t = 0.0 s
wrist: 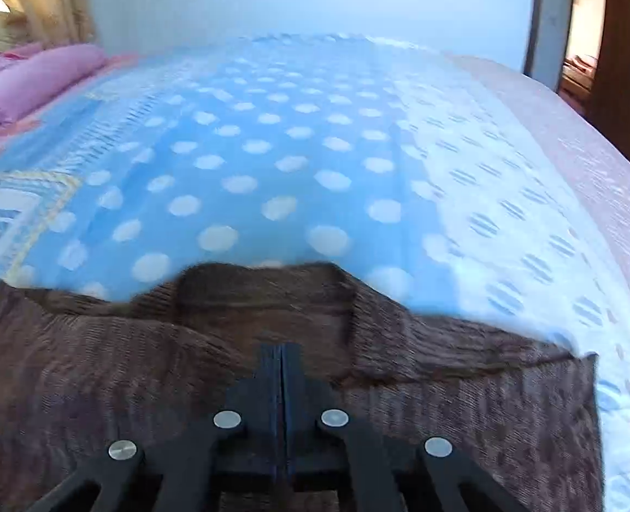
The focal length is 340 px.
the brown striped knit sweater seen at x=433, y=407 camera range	6 inches
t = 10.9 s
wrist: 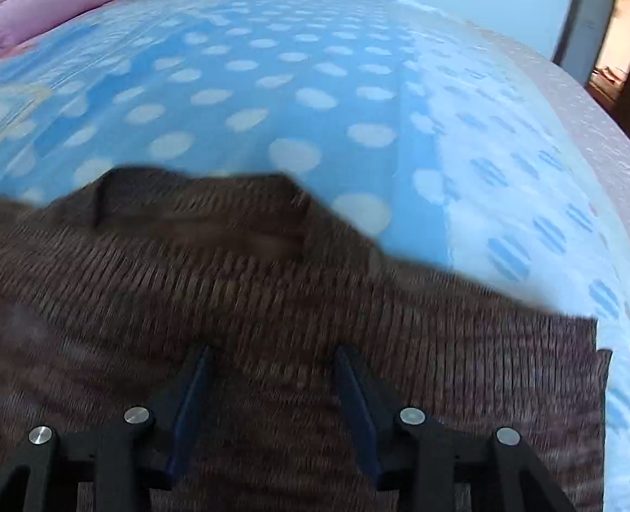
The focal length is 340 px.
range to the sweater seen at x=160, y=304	4 inches
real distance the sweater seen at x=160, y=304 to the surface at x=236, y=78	9 inches
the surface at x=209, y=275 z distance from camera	5 inches
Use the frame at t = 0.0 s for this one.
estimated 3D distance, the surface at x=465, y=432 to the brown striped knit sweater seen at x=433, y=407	1 inch
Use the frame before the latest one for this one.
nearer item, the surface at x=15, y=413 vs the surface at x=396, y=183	the surface at x=15, y=413
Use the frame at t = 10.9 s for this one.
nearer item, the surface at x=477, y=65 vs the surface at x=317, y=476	the surface at x=317, y=476
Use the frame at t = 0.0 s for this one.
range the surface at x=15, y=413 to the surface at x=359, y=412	8 inches
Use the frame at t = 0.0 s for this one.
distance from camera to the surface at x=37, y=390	6 inches
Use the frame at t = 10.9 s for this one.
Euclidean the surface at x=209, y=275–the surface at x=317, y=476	3 inches
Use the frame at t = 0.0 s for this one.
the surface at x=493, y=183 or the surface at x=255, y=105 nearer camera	the surface at x=493, y=183
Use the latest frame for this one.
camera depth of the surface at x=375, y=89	10 inches
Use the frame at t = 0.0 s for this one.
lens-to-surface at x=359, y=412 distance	6 inches
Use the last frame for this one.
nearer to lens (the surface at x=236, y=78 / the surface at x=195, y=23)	the surface at x=236, y=78
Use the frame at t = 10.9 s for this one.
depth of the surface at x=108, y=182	6 inches
